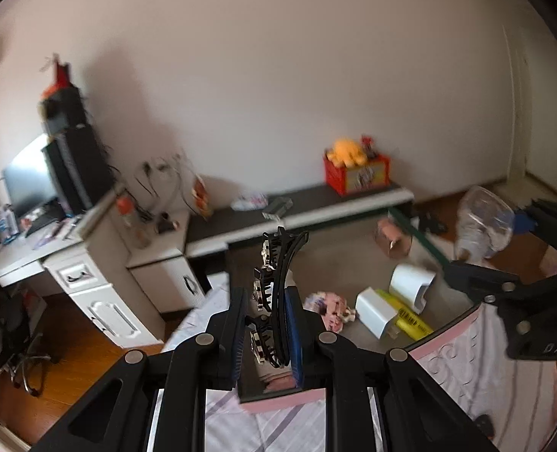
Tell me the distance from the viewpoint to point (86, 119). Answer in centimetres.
Around 75.4 centimetres.
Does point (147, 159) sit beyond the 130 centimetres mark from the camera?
Nope.
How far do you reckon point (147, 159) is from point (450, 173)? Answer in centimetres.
My estimate is 220.8 centimetres.
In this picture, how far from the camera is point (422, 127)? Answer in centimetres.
Close to 131.3 centimetres.
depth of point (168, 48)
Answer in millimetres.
The camera is 789 millimetres from point (168, 48).
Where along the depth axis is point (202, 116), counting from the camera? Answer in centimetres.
It's 100.9 centimetres away.
